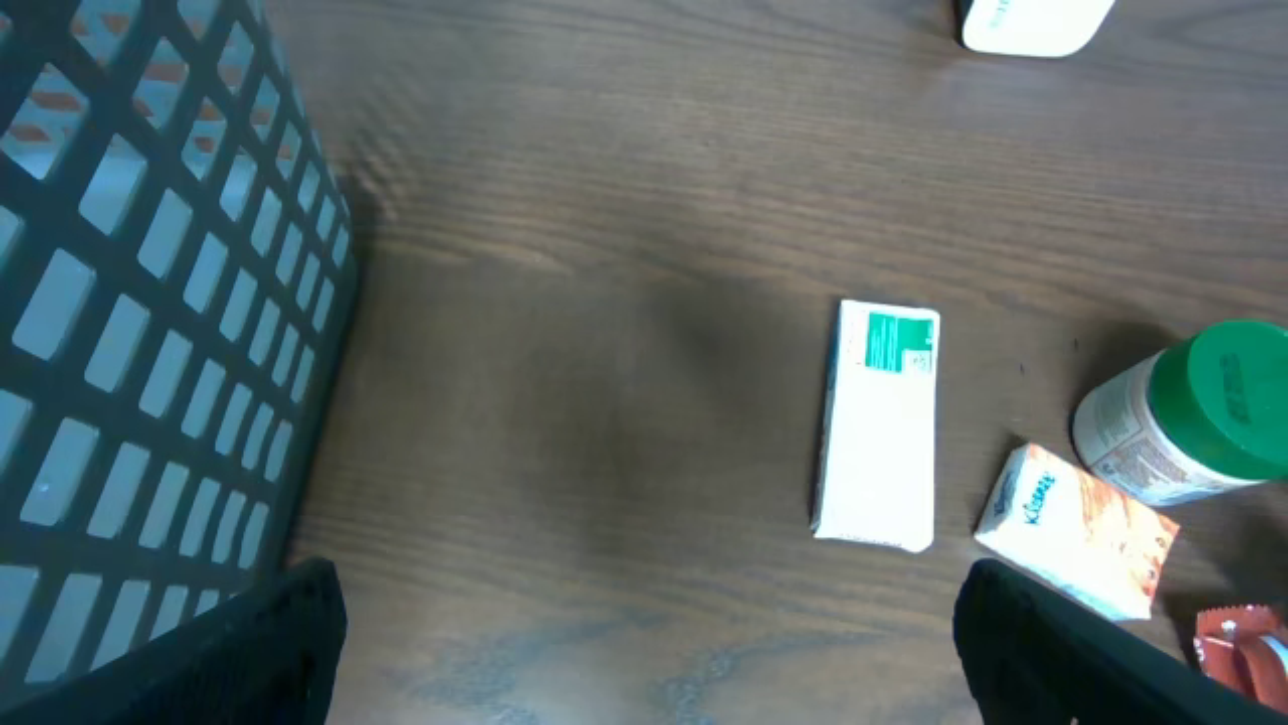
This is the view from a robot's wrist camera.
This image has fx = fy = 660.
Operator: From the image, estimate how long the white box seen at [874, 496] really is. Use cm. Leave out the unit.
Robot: 12.1
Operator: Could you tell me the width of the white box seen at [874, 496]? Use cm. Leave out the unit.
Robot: 5.2
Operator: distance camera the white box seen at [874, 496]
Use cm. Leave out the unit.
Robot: 30.3
